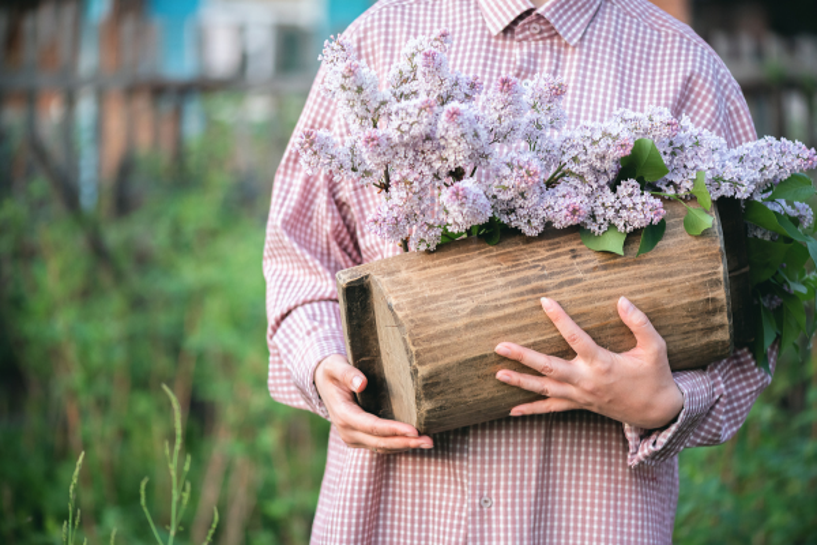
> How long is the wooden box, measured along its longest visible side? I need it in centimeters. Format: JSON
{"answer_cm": 40.2}
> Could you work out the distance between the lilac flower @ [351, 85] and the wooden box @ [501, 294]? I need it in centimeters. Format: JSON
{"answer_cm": 24.8}
